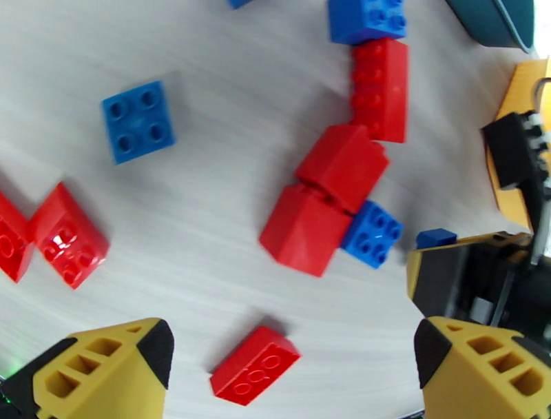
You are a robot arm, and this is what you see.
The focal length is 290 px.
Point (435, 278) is 6.3 cm above the table.
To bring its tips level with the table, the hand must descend 8.8 cm.
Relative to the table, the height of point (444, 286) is 7.1 cm.
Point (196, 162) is 0.0 cm above the table.
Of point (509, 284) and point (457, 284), point (509, 284) is higher.
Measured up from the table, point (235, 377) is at 2.3 cm.
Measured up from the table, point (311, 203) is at 3.1 cm.
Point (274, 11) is 0.0 cm above the table.
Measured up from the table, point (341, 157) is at 3.0 cm.
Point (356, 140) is 3.1 cm above the table.
